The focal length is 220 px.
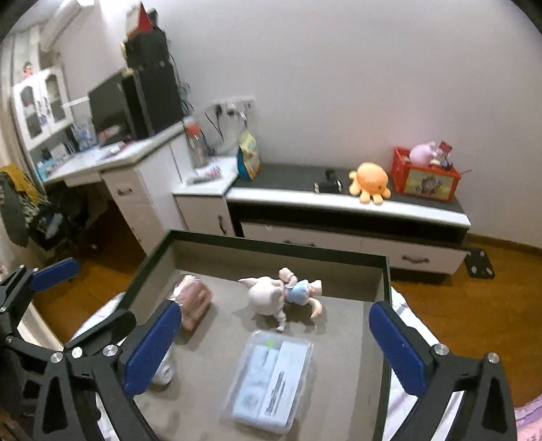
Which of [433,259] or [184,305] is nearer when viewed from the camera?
[184,305]

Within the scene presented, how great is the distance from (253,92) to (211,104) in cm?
26.0

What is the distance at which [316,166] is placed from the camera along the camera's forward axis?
1187 millimetres

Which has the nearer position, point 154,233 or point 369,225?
point 369,225

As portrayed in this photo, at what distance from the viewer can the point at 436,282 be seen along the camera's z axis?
0.947 meters

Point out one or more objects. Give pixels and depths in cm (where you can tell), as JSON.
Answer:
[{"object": "red crate", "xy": [424, 177], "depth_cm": 84.0}, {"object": "cylinder", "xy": [164, 373], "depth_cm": 16.4}, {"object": "low TV cabinet", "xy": [351, 208], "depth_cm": 87.4}, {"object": "white desk", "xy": [107, 161], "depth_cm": 83.9}, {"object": "clear flat packet", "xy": [271, 381]}, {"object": "wooden floor", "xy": [479, 310]}]

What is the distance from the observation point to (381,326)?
8.9cm

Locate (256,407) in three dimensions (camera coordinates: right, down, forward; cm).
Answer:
(-1.3, 14.9, 13.4)

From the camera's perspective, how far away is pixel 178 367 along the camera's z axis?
7.44 inches

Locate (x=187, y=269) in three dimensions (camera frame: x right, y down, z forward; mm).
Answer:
(-119, 68, 299)

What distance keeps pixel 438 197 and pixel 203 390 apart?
1.157 meters

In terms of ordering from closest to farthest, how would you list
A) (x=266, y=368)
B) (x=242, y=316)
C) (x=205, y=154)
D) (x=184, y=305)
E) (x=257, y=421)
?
(x=257, y=421), (x=266, y=368), (x=184, y=305), (x=242, y=316), (x=205, y=154)

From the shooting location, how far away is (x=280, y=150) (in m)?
1.199

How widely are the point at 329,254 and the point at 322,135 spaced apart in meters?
0.994

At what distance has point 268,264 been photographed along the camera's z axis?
0.266 metres

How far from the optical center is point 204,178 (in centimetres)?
109.4

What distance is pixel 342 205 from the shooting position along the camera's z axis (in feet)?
2.900

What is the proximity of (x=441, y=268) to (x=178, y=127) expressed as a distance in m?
1.552
